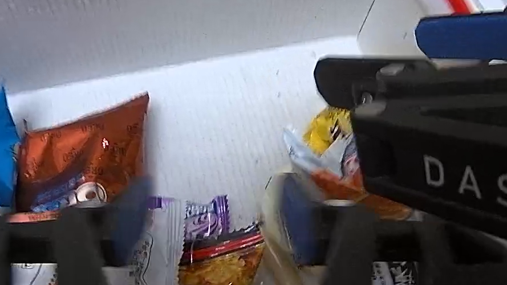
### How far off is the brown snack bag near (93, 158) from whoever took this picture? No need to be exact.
Close to 194 mm.

